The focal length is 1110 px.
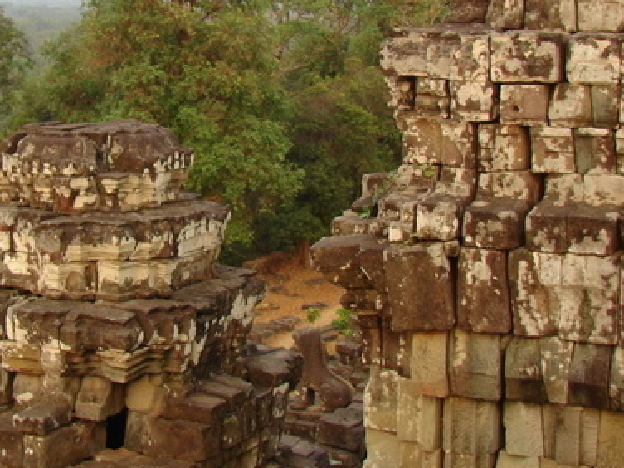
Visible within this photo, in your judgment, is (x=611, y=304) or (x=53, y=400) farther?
(x=53, y=400)

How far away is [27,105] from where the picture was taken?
23.3 meters

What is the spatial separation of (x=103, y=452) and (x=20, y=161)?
6.56ft

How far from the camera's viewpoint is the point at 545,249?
16.9ft

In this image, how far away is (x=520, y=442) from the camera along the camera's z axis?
5407mm

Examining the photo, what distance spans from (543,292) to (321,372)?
778 cm

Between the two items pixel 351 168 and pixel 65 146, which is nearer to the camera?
pixel 65 146

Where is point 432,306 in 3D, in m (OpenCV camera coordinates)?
(0.56, 0.34, 5.29)

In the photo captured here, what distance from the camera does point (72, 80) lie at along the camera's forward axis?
22258mm

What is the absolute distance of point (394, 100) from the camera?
218 inches

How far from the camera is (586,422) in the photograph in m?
5.31

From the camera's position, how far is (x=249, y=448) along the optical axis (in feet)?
25.2

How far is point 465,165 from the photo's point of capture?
5.36m

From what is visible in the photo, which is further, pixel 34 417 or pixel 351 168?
pixel 351 168

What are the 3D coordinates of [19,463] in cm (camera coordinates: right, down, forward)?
(-183, 143, 690)

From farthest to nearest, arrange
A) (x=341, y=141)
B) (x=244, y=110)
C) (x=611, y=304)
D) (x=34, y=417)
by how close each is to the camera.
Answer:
(x=341, y=141), (x=244, y=110), (x=34, y=417), (x=611, y=304)

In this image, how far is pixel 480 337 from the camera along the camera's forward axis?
17.5ft

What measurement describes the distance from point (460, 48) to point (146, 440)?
11.4 feet

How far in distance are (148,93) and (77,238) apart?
13.6 metres

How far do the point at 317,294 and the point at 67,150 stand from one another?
58.5ft

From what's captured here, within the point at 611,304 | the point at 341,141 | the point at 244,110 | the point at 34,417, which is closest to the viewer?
the point at 611,304

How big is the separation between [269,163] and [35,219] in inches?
559

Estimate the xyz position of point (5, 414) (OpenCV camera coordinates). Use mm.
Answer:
(-2004, 1179, 7217)
